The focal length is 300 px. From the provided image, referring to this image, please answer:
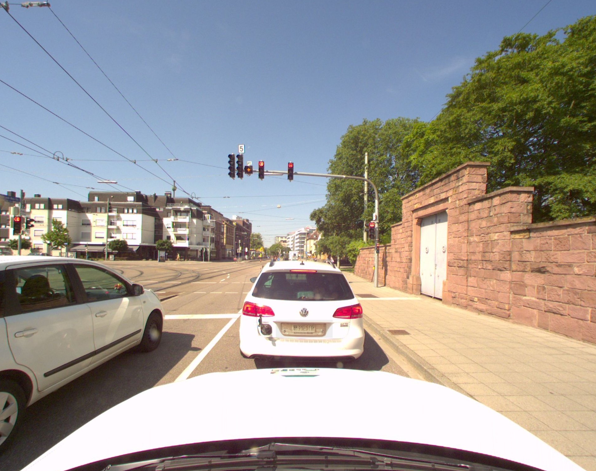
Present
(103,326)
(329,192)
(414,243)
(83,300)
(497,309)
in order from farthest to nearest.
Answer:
(329,192), (414,243), (497,309), (103,326), (83,300)

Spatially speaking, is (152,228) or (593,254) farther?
(152,228)

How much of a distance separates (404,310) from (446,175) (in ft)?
14.1

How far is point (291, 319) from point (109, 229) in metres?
73.2

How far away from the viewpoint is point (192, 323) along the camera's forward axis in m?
6.57

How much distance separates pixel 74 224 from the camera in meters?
63.7

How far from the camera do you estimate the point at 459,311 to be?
25.0 feet

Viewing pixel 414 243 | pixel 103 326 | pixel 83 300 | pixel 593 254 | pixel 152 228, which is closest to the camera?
pixel 83 300

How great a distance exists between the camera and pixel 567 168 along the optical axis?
45.7ft

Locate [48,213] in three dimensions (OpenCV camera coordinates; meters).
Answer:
(-51.39, -4.45, 60.91)

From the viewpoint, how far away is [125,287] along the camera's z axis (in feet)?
13.9

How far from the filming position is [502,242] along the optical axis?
669 cm

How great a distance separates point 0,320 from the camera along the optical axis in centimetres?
229

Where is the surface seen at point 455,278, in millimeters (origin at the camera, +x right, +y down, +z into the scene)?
(4432, 1202, 8519)

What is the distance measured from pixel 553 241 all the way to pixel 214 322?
678cm

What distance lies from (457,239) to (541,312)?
312 cm

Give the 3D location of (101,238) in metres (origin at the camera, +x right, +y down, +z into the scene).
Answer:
(-42.36, 0.71, 63.68)

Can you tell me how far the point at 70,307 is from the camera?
3.00 m

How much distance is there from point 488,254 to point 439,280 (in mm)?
3028

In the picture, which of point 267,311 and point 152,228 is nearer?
point 267,311

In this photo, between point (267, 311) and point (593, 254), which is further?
point (593, 254)

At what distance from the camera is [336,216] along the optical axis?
2618cm

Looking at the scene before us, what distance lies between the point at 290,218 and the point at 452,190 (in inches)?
1968
